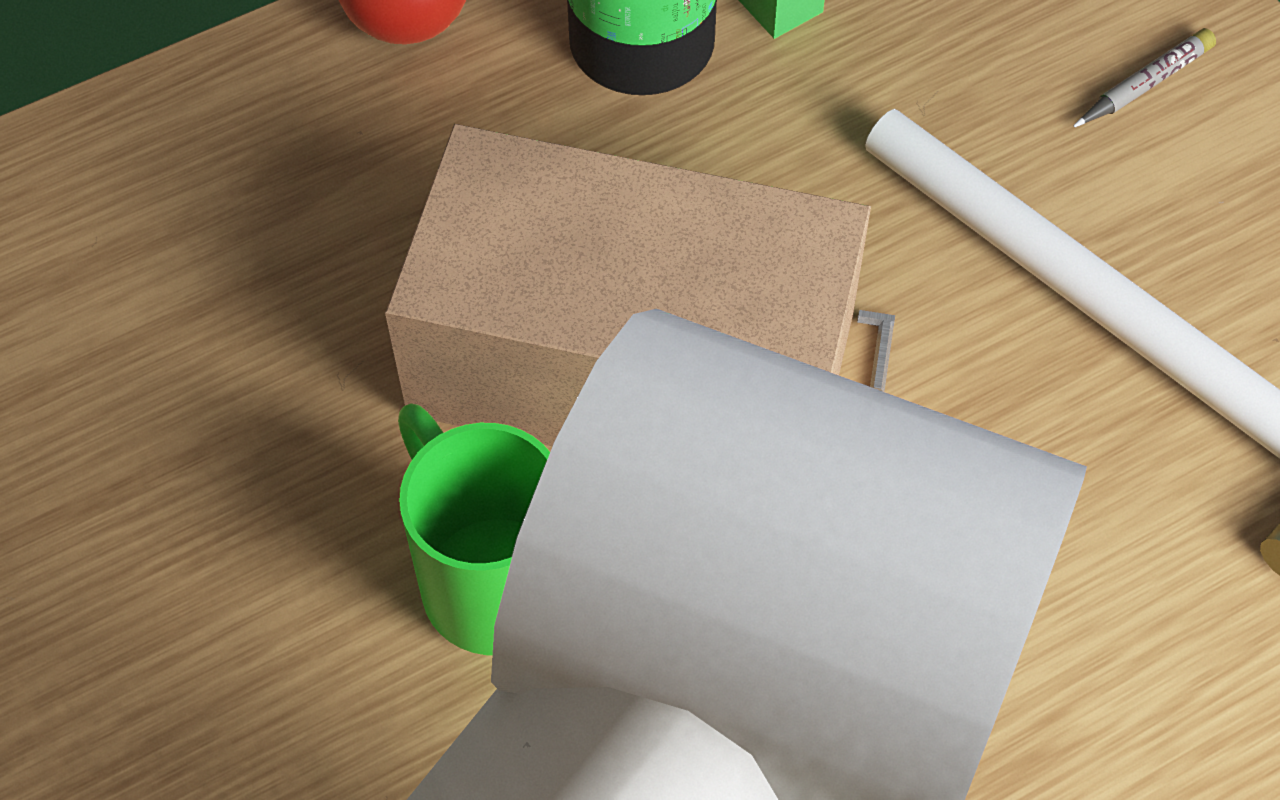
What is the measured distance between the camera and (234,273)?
38.19 inches

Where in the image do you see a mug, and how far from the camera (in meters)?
(465,517), 0.890 meters

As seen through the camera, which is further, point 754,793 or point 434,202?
point 434,202

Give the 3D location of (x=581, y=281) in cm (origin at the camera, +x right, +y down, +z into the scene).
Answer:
(-2.5, -5.1, 85.9)

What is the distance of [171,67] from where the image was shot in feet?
3.39

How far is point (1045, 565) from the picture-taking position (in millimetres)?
353

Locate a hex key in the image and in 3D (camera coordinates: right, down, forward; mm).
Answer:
[881, 345], at (114, -26, 942)

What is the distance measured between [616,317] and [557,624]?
1.603 feet

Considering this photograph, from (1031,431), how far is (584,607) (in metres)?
0.59

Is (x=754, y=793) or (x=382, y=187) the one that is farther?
(x=382, y=187)

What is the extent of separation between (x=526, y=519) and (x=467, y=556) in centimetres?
53.2

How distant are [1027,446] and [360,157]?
66.5 cm

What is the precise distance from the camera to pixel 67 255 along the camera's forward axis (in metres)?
0.98

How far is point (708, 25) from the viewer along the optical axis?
3.300ft

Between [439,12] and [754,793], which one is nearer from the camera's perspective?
[754,793]

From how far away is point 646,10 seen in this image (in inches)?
38.02

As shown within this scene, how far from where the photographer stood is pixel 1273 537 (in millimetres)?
875

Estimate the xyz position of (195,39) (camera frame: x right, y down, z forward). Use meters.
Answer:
(-0.231, -0.188, 1.042)

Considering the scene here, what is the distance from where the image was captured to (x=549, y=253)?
86.6 cm
